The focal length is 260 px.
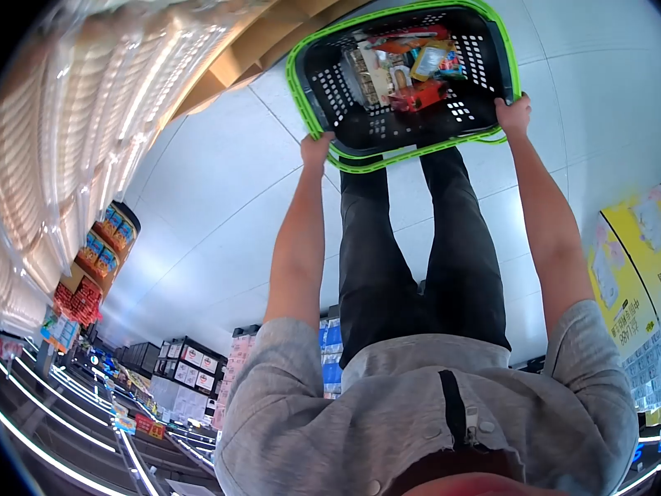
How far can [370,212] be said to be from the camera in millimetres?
659

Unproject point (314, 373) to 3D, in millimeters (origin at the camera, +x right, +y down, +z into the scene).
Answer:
(-20, 140, 261)

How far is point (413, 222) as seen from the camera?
1.238 metres

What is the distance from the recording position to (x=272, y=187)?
130.2 cm

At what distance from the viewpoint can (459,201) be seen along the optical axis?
57.5 centimetres

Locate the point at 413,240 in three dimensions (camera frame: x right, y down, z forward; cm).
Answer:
(43.7, -3.9, 130.1)

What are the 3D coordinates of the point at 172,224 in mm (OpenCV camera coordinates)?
(-1151, -176, 1585)

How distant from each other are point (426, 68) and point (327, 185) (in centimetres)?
70.5

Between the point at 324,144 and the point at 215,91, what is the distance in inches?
15.63

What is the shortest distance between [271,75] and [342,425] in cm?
109.7

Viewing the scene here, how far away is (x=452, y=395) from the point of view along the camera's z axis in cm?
19.4

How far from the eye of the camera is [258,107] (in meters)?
0.951

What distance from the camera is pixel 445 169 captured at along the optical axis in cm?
64.7

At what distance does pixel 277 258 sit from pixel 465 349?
14.06 inches

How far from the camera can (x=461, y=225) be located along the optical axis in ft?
1.778

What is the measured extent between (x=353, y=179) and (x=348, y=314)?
43.3 cm

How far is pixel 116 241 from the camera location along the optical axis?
1324mm

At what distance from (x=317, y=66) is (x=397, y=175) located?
2.150 feet

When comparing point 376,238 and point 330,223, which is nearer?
point 376,238
